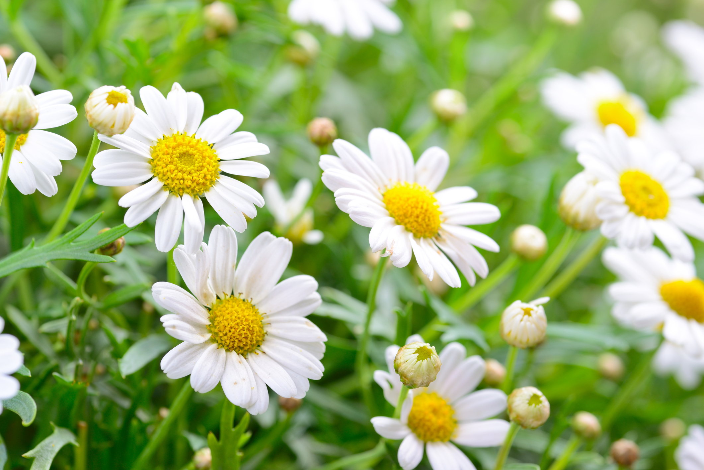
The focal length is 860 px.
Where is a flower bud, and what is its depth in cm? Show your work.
Pixel: (579, 202)
Edge pixels: (579, 230), (580, 171)
Size in pixels = √((580 − 579)² + (230 − 171)²) = 59 px
True size ≈ 1.5 cm
Distance = focal length × true size / size in pixels = 860 × 1.5 / 59 = 21.9 cm
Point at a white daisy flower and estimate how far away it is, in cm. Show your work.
Pixel: (241, 321)
Edge pixels: (182, 245), (286, 396)
Size in pixels = √((286 − 182)² + (396 − 245)²) = 183 px
True size ≈ 3.8 cm
Distance = focal length × true size / size in pixels = 860 × 3.8 / 183 = 17.9 cm
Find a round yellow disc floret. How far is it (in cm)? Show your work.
Pixel: (184, 164)
Edge pixels: (151, 147), (217, 179)
Size in pixels = √((217 − 151)² + (179 − 147)²) = 73 px
True size ≈ 1.5 cm
Distance = focal length × true size / size in pixels = 860 × 1.5 / 73 = 17.7 cm
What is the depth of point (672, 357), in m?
0.285
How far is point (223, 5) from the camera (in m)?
0.240
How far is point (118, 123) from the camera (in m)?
0.167
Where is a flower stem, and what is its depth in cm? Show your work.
Pixel: (74, 192)
Edge pixels: (48, 242), (97, 132)
Size in pixels = √((97 − 48)² + (242 − 132)²) = 120 px
True size ≈ 2.6 cm
Distance = focal length × true size / size in pixels = 860 × 2.6 / 120 = 18.6 cm
